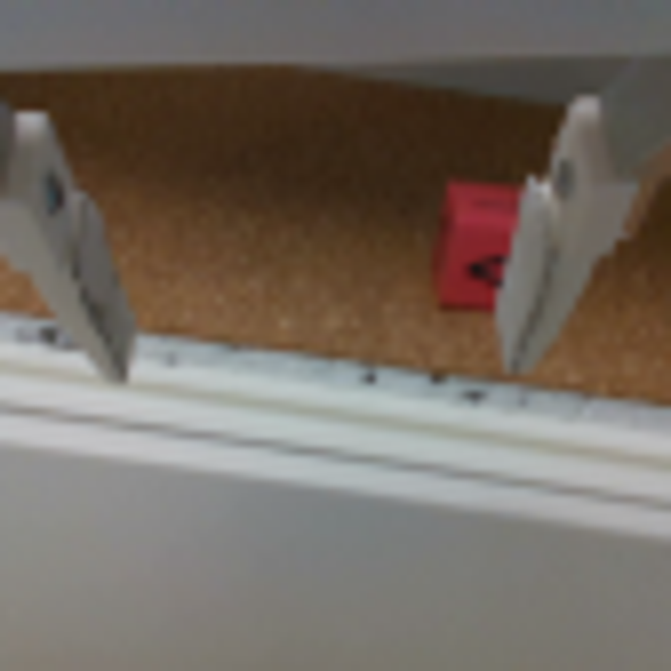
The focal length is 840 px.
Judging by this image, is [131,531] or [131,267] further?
[131,267]

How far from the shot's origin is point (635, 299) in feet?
1.054

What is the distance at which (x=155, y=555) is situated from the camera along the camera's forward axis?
0.234m

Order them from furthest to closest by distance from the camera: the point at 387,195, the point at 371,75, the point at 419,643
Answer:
the point at 371,75 > the point at 387,195 > the point at 419,643

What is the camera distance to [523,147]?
0.452 meters

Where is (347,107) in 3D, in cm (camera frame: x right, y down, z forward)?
(0.2, -12.9, 47.3)

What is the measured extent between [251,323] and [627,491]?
128 mm

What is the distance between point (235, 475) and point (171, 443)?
0.068ft

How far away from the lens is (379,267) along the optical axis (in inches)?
12.56

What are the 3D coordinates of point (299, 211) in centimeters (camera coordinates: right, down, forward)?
(-1.8, -5.3, 35.2)

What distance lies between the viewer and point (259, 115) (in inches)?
17.50

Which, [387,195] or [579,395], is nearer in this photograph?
[579,395]

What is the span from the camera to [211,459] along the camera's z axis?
9.34 inches

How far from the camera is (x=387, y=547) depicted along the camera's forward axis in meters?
0.238

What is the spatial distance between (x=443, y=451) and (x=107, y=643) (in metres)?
0.112

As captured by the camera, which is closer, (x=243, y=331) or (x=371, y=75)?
(x=243, y=331)

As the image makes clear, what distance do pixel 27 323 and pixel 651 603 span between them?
0.669ft

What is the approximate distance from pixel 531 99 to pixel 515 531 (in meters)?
0.358

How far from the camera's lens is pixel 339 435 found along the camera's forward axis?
0.253 m

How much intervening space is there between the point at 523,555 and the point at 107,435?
123mm

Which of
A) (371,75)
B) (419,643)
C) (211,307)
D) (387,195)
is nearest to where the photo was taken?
(419,643)

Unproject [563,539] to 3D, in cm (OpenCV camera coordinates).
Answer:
(6.3, 5.8, 24.2)

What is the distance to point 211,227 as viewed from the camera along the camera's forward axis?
33.0 centimetres
